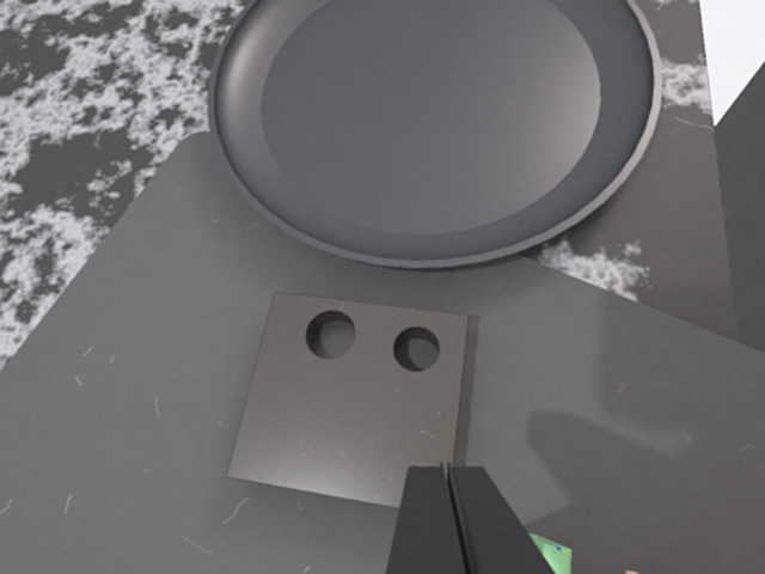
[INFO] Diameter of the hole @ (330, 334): 1 inch
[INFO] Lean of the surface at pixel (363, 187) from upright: 90 degrees
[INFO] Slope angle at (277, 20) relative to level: 27 degrees
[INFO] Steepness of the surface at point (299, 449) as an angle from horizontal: 0 degrees
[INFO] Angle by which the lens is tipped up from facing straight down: 23 degrees
